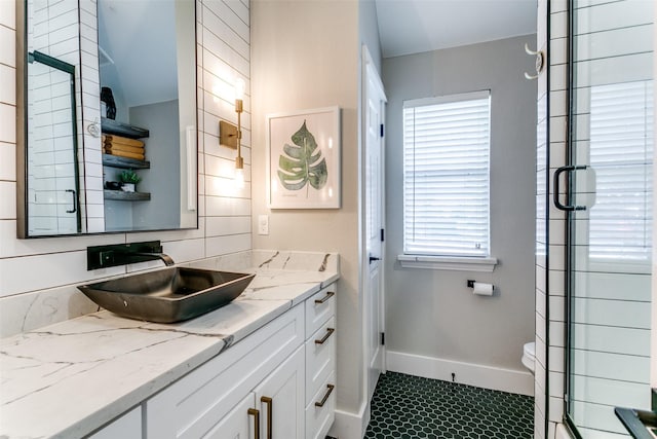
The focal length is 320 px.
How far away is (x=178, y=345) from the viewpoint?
81 cm

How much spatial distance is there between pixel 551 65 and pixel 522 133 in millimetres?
1011

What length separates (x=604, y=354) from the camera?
3.98 ft

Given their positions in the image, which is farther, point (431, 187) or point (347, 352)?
point (431, 187)

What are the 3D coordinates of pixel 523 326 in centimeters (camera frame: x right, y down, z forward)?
(139, 76, 226)

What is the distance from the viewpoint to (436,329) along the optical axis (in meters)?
2.46

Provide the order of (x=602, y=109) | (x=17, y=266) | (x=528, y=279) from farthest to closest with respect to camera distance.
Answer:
(x=528, y=279), (x=602, y=109), (x=17, y=266)

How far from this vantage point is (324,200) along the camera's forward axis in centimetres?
179

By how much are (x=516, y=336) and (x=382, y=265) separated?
107 centimetres

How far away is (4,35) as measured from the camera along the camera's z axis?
0.90 metres

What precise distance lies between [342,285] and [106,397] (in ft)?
4.30

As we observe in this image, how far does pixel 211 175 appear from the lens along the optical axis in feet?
5.38

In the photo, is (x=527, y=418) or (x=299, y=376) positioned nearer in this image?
(x=299, y=376)

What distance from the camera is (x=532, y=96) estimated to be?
2.19 meters

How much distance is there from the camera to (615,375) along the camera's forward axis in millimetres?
1177

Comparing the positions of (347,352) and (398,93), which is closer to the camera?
(347,352)

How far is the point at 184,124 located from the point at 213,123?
195 millimetres

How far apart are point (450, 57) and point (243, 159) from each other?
1.73 m

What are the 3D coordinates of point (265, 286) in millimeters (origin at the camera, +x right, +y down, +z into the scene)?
(-292, 308, 1461)

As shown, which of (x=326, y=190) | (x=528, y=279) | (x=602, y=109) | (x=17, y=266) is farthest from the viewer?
(x=528, y=279)

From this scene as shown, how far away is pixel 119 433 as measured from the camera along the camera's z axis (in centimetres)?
61

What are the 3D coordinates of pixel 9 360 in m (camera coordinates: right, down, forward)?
(-0.75, 0.33, 0.74)

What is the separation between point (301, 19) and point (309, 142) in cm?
73
